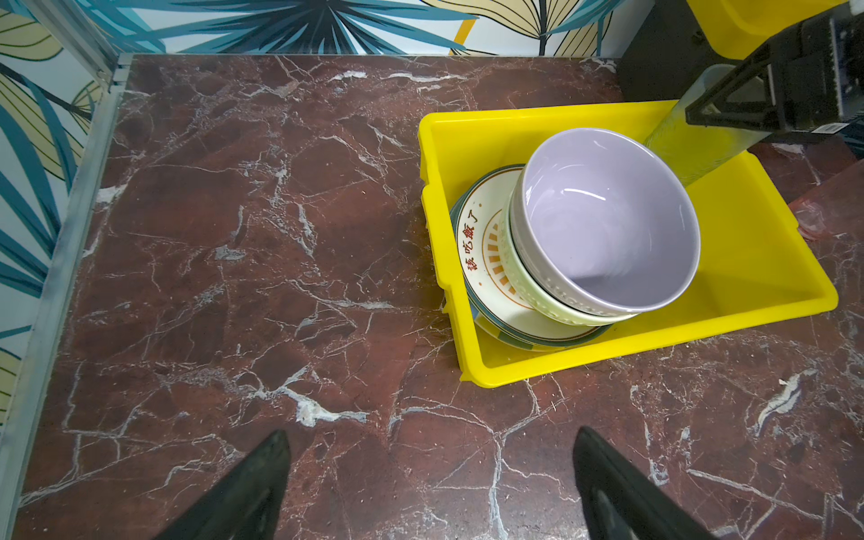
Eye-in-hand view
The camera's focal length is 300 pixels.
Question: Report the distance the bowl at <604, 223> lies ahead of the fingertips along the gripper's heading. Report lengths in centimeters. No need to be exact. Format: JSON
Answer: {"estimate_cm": 23}

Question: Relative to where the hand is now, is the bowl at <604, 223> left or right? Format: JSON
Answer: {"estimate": "right"}

